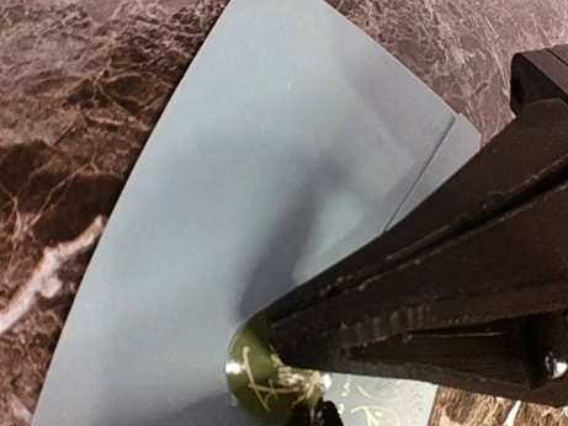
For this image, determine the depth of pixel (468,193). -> 2.9 in.
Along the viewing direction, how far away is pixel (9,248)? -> 2.9 in.
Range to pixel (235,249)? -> 3.9 in.
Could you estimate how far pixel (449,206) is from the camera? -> 3.0 in.
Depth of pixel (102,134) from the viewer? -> 3.4 in.
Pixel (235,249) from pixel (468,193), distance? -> 2.1 in.
